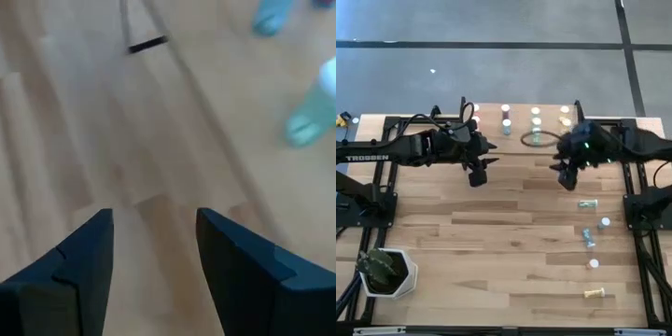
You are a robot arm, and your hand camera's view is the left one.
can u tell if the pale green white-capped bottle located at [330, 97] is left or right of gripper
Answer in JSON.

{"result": "right"}

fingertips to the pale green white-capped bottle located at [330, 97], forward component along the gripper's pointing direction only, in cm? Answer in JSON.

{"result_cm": 6.6}

